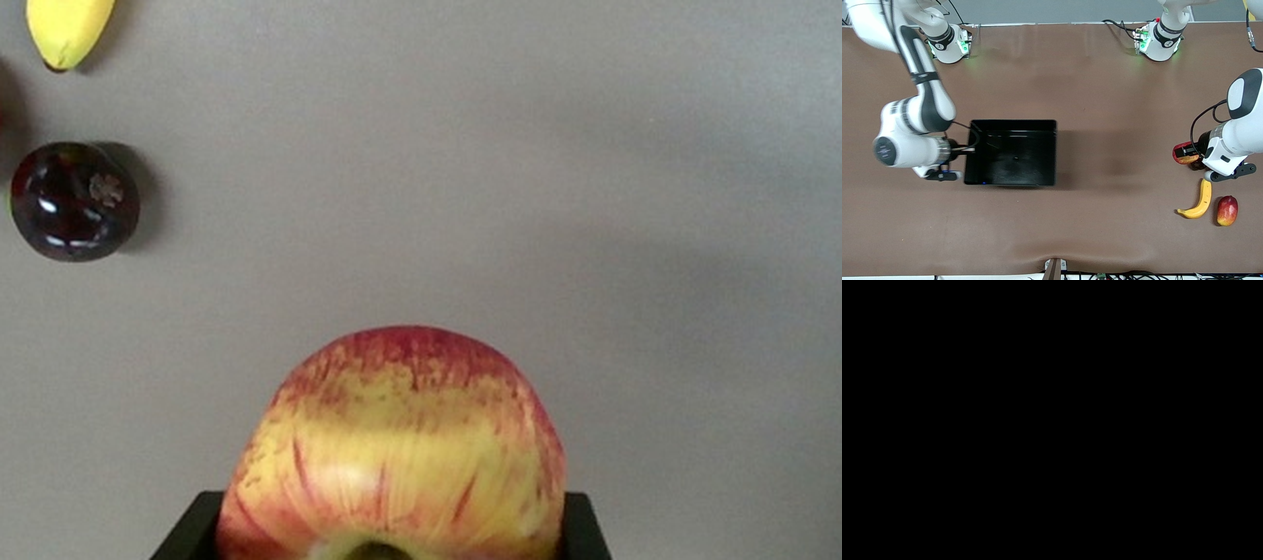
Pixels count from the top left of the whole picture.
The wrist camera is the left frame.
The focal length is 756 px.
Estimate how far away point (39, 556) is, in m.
0.483
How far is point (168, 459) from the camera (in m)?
0.461
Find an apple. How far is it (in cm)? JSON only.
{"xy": [392, 520], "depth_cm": 12.3}
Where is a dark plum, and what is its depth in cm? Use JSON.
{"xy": [77, 202], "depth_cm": 36.0}
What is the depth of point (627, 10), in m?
0.379
